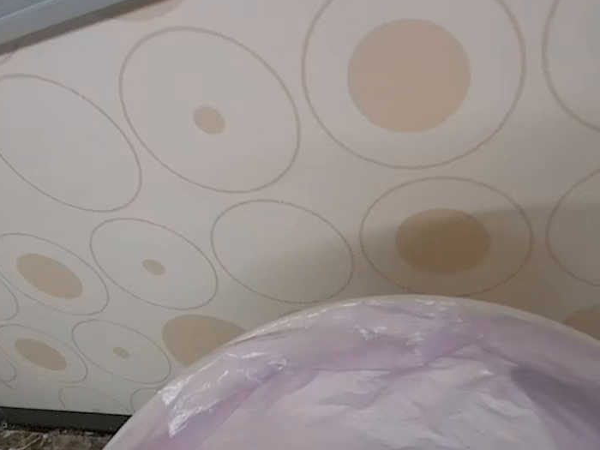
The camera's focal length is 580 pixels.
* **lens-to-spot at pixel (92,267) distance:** 0.47 m
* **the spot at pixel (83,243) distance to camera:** 0.45 m
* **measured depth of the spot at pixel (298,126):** 0.33 m
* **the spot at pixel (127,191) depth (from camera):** 0.40 m
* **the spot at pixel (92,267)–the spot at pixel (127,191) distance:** 0.11 m
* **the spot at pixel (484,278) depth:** 0.38 m
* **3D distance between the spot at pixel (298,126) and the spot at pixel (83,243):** 0.22 m
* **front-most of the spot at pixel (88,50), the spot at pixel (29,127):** the spot at pixel (88,50)
